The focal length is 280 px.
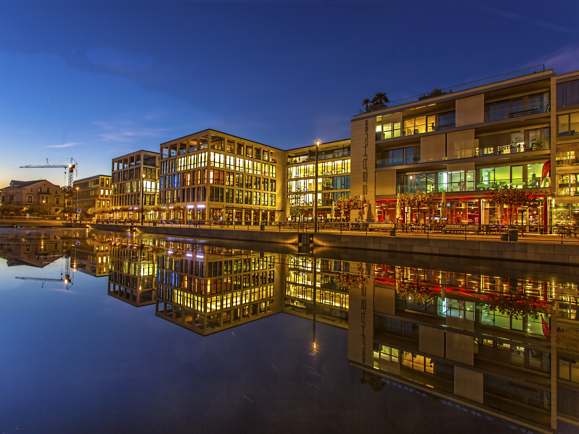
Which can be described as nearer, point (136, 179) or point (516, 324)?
point (516, 324)

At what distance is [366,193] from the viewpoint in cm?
3579

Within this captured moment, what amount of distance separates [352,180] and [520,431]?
36.4m

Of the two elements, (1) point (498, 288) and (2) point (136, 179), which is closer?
(1) point (498, 288)

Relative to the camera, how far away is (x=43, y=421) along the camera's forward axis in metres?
2.38

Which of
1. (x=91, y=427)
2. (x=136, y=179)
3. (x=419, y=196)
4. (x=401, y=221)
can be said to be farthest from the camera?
(x=136, y=179)

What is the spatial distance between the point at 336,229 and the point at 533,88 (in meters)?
23.9

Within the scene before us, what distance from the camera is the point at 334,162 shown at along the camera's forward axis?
57215 millimetres

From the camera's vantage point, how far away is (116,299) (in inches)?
267

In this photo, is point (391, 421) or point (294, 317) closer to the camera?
point (391, 421)

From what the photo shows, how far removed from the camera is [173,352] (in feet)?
13.0

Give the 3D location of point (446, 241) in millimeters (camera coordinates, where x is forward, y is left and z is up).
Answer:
(16039, -9151, -1416)

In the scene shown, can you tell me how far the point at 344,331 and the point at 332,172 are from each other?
5413 cm

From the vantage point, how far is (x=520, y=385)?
3178 mm

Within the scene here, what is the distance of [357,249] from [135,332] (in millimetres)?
16834

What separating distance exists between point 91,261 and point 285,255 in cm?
948

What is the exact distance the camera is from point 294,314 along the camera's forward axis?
19.5 feet

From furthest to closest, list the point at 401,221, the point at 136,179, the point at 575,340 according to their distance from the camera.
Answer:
the point at 136,179 > the point at 401,221 > the point at 575,340

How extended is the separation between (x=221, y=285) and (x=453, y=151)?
99.6ft

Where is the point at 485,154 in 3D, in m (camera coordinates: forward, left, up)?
(27.96, -19.86, 6.30)

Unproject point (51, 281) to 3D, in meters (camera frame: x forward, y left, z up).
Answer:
(8.61, 7.27, -1.97)

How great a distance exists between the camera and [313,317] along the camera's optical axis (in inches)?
222

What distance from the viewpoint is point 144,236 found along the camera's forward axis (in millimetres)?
32847
